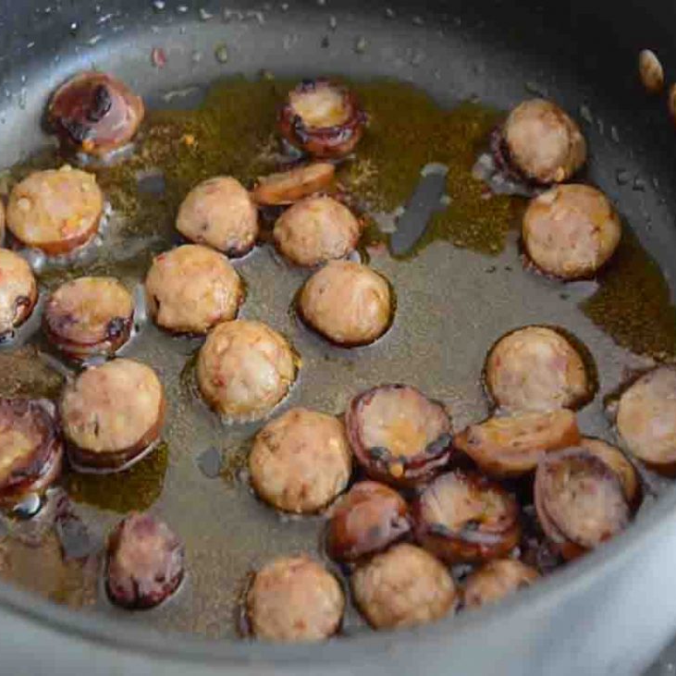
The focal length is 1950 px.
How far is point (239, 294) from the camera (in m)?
0.569
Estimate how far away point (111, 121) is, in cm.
60.1
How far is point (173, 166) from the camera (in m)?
0.601
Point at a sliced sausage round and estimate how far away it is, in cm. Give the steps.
Position in the image: (517, 441)
Edges: (464, 452), (576, 428)
Size in pixels = sqrt((576 - 464)^2 + (452 - 428)^2) = 115 px
Physical size: about 3.1 cm
Distance from the camera = focal length * physical size / size in pixels = 1950 * 3.1 / 115 = 52.6 cm
